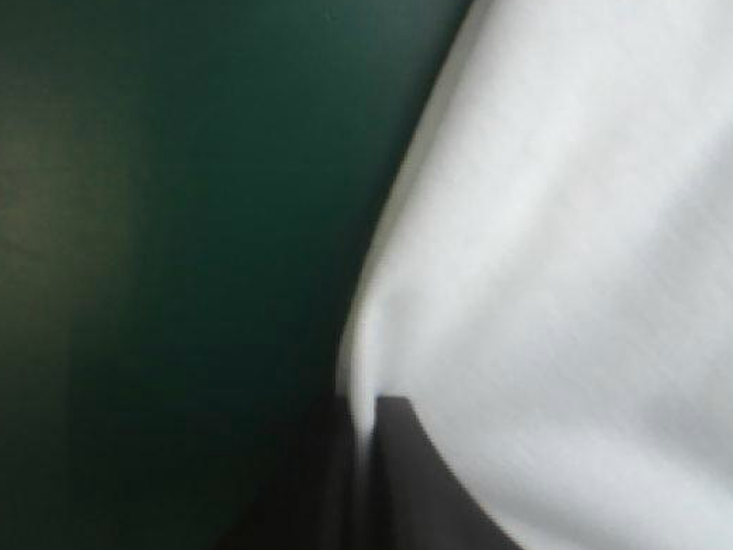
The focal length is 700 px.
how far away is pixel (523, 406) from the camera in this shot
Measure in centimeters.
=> roughly 12.2 centimeters
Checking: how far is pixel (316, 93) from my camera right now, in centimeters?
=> roughly 10.9 centimeters
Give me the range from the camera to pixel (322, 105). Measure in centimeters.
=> roughly 10.9 centimeters
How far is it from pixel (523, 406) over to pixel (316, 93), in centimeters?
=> roughly 6.4 centimeters
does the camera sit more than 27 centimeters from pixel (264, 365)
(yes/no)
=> no
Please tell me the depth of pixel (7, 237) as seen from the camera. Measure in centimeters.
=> roughly 11.2 centimeters
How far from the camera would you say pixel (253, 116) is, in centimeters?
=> roughly 10.9 centimeters
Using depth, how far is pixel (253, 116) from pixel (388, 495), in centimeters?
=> roughly 6.1 centimeters
